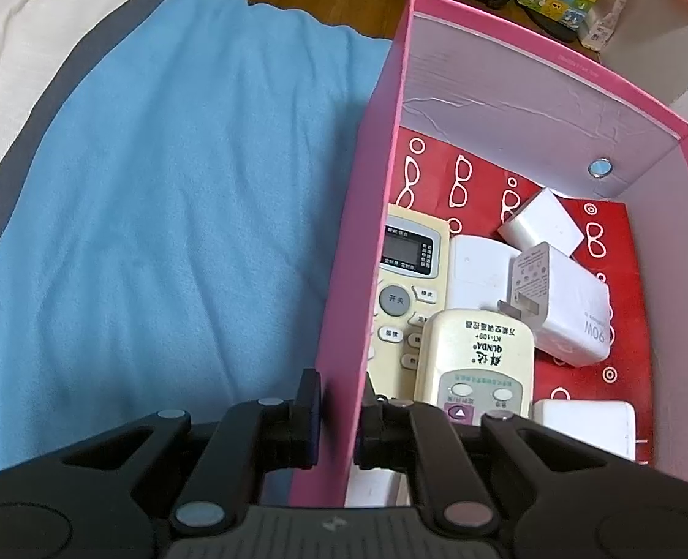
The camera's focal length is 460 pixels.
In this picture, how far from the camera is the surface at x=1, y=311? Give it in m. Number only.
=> 0.172
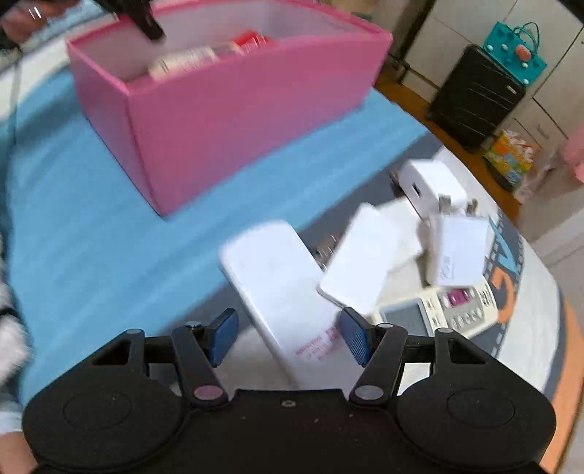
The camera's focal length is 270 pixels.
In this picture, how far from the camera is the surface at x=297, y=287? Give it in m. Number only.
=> 0.212
